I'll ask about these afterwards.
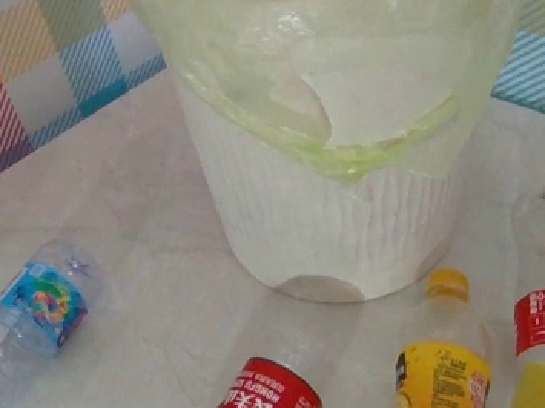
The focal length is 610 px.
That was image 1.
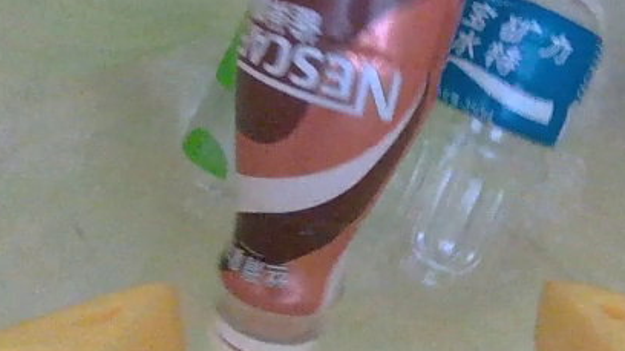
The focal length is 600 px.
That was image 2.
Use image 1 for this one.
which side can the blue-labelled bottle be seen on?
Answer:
left
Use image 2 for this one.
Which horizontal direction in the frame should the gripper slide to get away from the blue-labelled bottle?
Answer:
left
